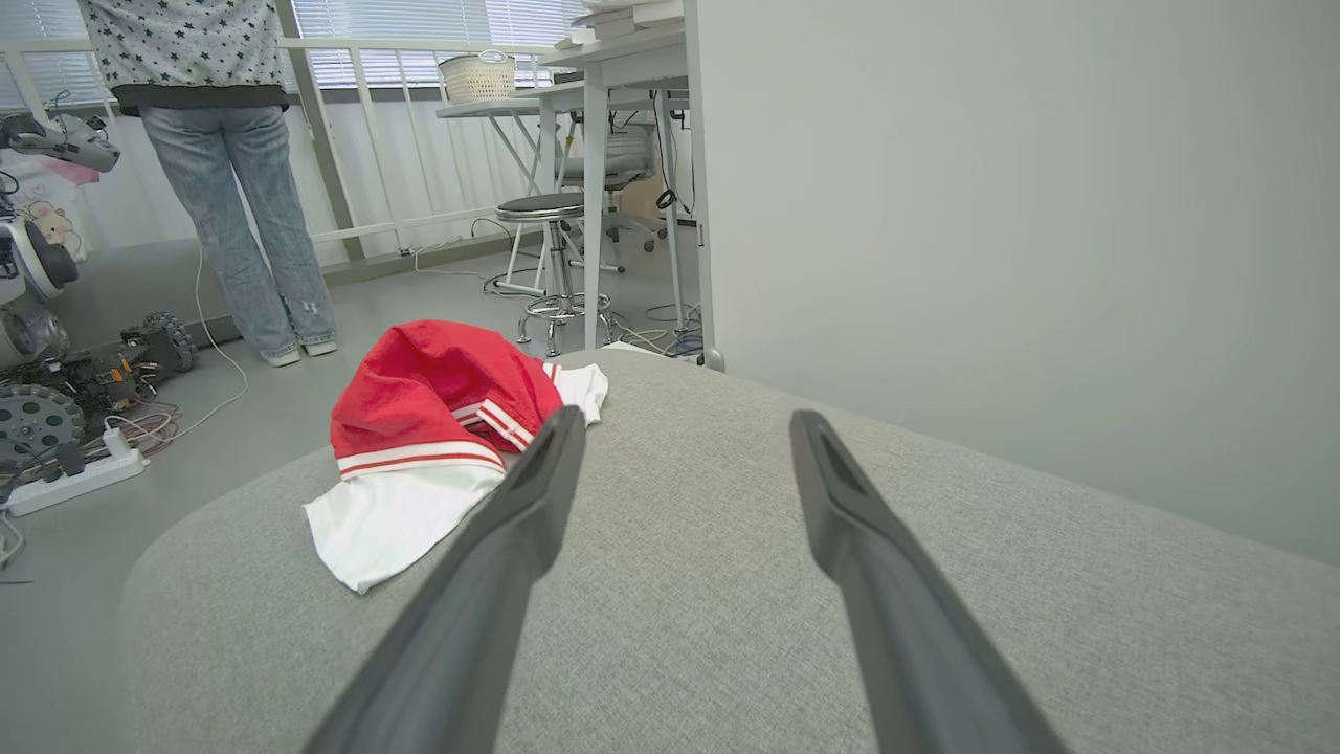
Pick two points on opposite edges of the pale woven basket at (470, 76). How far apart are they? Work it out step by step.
Real size ≈ 28.0 cm
Opposite edges: (443, 80), (514, 72)
Apparent size = √((514 - 443)² + (80 - 72)²) = 71 px
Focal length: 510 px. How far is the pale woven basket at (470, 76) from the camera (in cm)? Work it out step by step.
Distance = focal length × real size / apparent size = 510 × 28.0 / 71 = 201.1 cm
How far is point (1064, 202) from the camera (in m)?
0.458
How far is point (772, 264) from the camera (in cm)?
74.1
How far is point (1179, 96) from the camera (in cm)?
37.6
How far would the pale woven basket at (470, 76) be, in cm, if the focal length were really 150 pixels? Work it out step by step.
Distance = focal length × real size / apparent size = 150 × 28.0 / 71 = 59.2 cm
